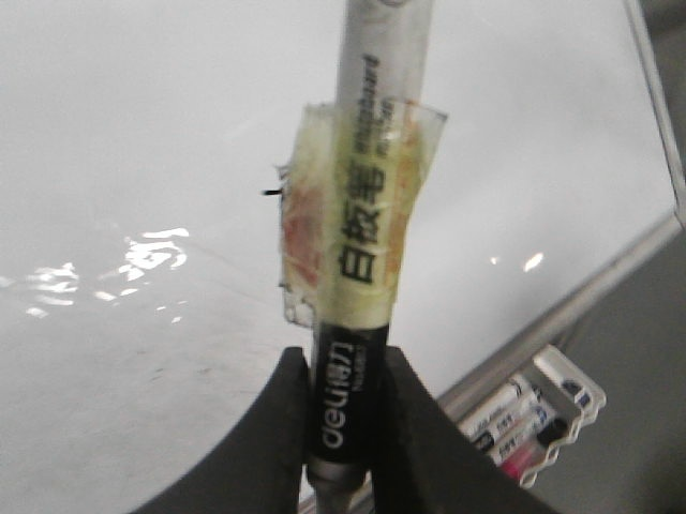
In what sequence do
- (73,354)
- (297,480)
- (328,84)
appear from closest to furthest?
(297,480) < (73,354) < (328,84)

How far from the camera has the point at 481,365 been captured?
0.331 meters

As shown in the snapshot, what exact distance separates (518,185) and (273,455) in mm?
316

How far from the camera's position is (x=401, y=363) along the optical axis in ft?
0.344

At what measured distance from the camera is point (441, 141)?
31.4 centimetres

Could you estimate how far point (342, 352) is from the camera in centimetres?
9.4

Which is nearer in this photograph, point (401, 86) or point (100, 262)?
point (401, 86)

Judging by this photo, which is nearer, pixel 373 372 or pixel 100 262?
pixel 373 372

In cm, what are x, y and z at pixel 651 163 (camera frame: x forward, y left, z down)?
(46.8, -26.9, -6.3)

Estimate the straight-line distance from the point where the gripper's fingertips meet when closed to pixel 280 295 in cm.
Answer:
13.7

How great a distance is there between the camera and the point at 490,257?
337 millimetres

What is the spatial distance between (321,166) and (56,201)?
14.5cm

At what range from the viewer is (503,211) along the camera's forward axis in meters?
0.346

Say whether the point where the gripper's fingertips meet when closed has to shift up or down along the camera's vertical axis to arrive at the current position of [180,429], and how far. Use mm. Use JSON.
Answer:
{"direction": "down", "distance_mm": 47}

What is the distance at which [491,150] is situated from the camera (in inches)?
13.41

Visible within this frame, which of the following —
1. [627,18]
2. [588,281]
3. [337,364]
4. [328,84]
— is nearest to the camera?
[337,364]

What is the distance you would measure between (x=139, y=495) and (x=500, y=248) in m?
0.244

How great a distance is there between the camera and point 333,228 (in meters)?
0.090

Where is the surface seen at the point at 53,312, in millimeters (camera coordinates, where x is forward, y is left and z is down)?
(193, 105, 28)

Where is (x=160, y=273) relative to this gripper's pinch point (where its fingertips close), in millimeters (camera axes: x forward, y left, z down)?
(100, 74, -18)

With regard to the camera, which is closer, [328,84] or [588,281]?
[328,84]

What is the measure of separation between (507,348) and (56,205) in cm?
27.3

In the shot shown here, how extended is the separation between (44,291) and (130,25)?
10.8 centimetres

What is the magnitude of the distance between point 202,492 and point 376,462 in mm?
44

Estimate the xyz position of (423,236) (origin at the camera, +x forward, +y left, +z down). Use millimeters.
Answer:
(304, -46, 0)

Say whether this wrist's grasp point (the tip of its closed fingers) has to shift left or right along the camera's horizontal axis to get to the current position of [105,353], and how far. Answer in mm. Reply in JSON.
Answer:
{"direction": "left", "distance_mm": 91}

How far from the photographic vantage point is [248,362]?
0.239m
